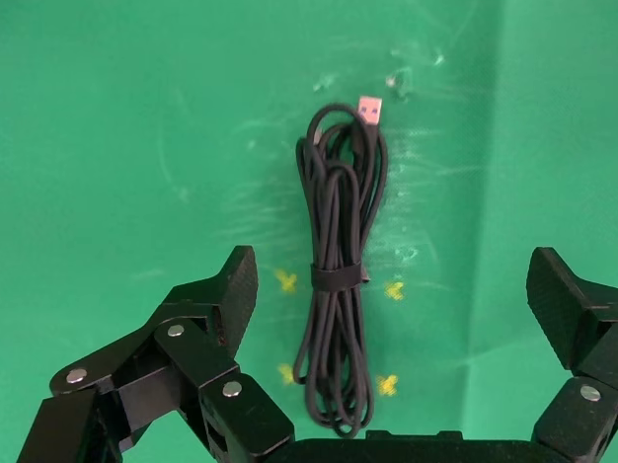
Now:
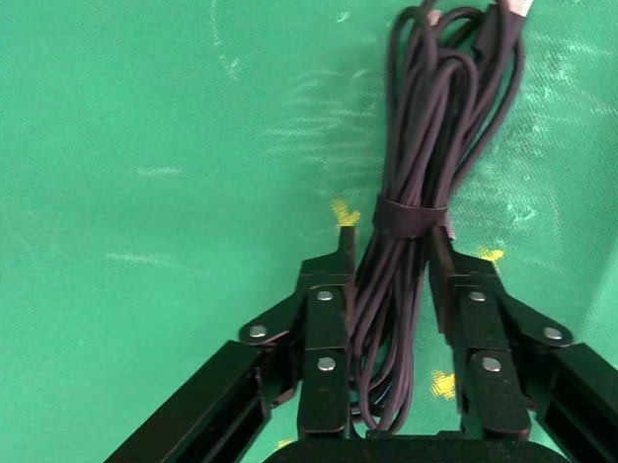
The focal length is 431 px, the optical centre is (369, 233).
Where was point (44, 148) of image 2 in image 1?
[62, 274]
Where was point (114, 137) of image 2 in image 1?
[109, 257]
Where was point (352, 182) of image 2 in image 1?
[285, 255]
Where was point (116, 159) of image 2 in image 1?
[114, 272]
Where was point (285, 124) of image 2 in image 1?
[228, 225]
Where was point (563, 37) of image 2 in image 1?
[403, 127]
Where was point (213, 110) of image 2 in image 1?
[175, 225]
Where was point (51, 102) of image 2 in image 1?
[61, 242]
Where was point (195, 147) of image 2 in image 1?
[169, 253]
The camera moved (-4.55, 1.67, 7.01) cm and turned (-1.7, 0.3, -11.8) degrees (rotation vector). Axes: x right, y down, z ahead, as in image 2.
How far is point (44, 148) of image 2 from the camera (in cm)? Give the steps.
Match in image 1: (62, 274)
Lens distortion: small
With the camera's turn undone = (62, 274) rotated by (1.7, -0.3, 11.8) degrees = (58, 197)
Disparity in y = 197 − 148 = 49 px
Pixels from centre = 197 − 233 = -36 px
Depth = (focal length × move down − pixels from centre × move ahead) ÷ disparity = (431 × 1.67 − (-36) × 7.01) ÷ 49 = (719.77 − (-252.36)) ÷ 49 = 972.13 ÷ 49 = 19.8 cm
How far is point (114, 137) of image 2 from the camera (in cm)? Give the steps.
Match in image 1: (109, 257)
Lens distortion: small
With the camera's turn undone = (109, 257) rotated by (1.7, -0.3, 11.8) degrees = (108, 190)
Disparity in y = 190 − 137 = 53 px
Pixels from centre = 190 − 233 = -43 px
Depth = (focal length × move down − pixels from centre × move ahead) ÷ disparity = (431 × 1.67 − (-43) × 7.01) ÷ 53 = (719.77 − (-301.43)) ÷ 53 = 1021.2 ÷ 53 = 19.3 cm
